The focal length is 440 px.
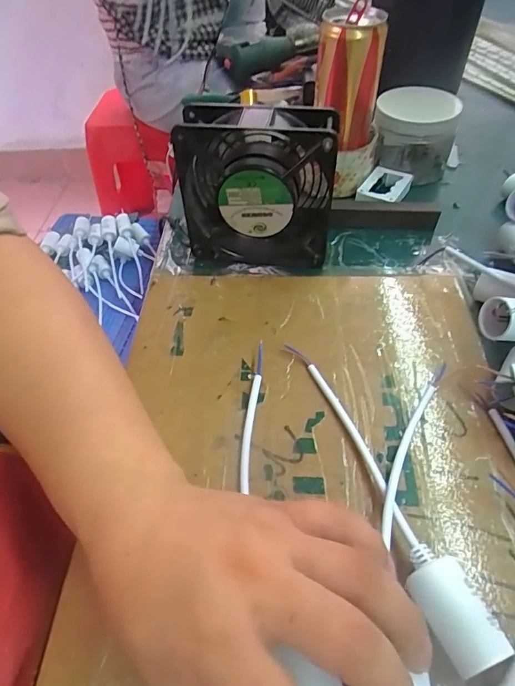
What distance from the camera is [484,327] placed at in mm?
295

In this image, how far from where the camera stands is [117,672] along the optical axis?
20.9 centimetres

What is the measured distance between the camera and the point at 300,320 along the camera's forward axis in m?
0.348

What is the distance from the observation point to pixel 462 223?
0.426m

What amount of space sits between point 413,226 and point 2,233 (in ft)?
1.106

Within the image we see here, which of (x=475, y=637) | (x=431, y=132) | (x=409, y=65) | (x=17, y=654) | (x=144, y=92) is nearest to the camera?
(x=475, y=637)

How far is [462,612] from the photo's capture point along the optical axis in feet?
0.639

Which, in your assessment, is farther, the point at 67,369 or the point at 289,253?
the point at 289,253

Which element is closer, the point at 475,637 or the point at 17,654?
the point at 475,637

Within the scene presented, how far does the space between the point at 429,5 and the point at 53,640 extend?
0.620 meters

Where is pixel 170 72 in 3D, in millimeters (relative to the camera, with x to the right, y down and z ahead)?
(-199, -617, 1003)

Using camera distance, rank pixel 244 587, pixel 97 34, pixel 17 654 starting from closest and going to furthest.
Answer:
pixel 244 587, pixel 17 654, pixel 97 34

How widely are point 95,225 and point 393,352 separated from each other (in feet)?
2.329

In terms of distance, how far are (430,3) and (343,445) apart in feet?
1.541

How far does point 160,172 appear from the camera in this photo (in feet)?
4.131

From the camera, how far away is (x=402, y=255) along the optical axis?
394 mm

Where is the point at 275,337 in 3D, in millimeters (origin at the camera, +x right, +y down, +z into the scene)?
(14, -4, 338)

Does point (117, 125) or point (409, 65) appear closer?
point (409, 65)

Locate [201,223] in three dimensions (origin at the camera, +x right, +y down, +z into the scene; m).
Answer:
(-0.049, -0.104, 0.383)

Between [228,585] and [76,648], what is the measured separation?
4.42 inches

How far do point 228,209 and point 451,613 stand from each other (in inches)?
11.85

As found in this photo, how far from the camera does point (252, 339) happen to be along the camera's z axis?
0.337m

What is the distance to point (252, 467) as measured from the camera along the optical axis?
272 millimetres
